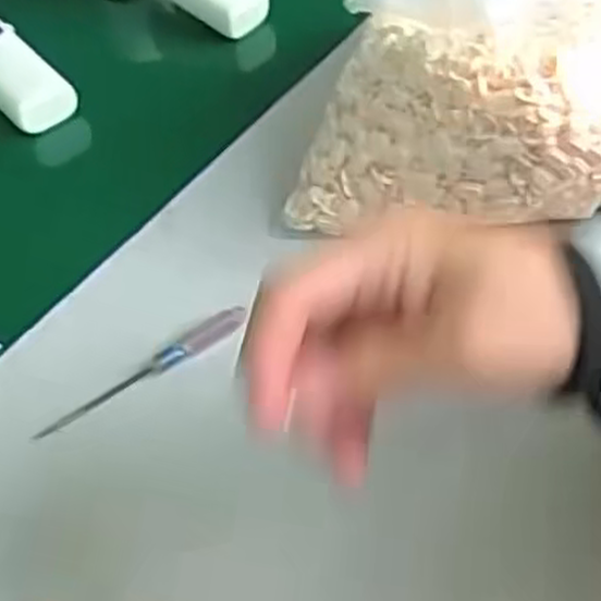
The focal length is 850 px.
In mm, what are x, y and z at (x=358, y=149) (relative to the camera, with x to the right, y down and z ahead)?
(31, -79, 450)

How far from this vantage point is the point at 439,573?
343 millimetres

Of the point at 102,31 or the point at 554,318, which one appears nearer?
the point at 554,318

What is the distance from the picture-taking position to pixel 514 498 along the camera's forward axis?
341mm

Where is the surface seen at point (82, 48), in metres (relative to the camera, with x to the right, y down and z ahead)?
(-0.176, -0.204, 0.734)

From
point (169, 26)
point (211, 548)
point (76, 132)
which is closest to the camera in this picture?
point (211, 548)

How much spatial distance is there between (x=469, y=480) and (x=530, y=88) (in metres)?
0.184

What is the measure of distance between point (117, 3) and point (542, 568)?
1.791ft

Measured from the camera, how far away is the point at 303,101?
55.3 cm

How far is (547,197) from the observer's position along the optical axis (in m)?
0.427

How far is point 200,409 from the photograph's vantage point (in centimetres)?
41.5

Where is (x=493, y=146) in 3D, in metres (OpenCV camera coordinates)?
(0.094, -0.074, 0.408)

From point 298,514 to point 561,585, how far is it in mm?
115

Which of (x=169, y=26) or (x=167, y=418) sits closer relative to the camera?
(x=167, y=418)

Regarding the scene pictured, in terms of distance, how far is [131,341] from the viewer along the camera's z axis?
45.0cm

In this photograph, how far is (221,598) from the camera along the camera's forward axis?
0.358 m

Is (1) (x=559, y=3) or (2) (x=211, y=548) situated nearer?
(2) (x=211, y=548)

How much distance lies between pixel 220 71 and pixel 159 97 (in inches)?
3.15

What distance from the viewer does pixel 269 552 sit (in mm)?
362

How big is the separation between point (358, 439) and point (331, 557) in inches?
4.04

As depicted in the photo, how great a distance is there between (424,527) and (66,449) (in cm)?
17.0

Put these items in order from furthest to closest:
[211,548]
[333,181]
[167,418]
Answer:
[333,181] > [167,418] > [211,548]

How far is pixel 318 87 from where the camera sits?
0.556m
